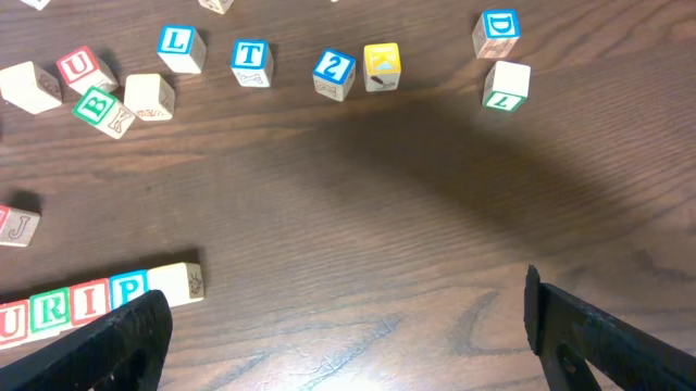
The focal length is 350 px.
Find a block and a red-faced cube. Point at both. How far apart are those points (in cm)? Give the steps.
Block: pixel (29, 88), depth: about 31.1 cm
Red-faced cube: pixel (85, 72), depth: about 31.3 cm
Difference across the image: about 5.0 cm
Depth difference = 31.3 - 31.1 = 0.2 cm
Total distance = sqrt(difference across the image^2 + depth difference^2) = sqrt(5.0^2 + 0.2^2) = 5.0 cm
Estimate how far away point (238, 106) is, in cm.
33.6
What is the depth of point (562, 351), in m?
0.080
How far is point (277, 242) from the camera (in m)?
0.304
